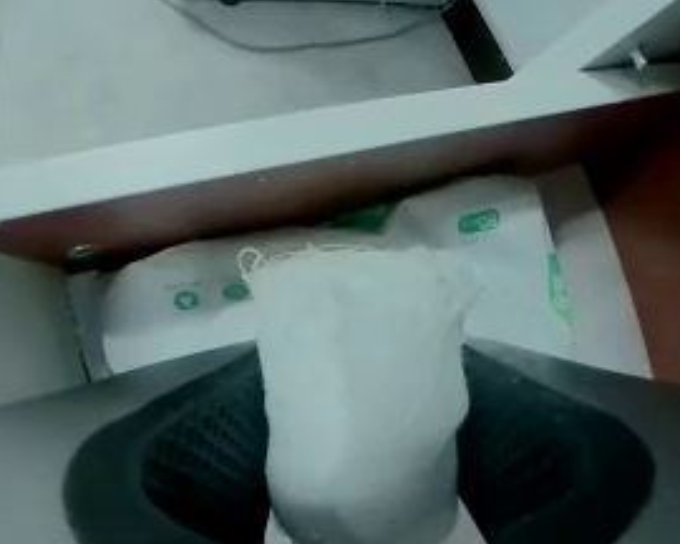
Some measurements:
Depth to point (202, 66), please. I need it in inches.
Estimated at 18.8 inches.

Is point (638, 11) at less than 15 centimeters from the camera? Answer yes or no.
yes

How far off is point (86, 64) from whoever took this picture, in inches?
It's 16.4 inches away.

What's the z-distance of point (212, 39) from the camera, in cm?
48.5 centimeters from the camera.

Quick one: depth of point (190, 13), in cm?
It's roughly 46.9 centimeters from the lens.

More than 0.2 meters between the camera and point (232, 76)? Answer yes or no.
yes

